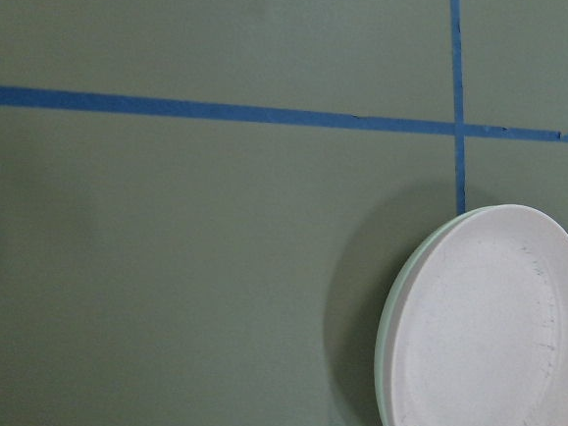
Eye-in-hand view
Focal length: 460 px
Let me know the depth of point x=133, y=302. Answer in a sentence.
It's 268 millimeters away.

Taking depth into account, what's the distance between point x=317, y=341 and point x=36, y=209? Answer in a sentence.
My estimate is 196 millimeters.

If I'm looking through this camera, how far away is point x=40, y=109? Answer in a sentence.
It's 247 millimeters away.

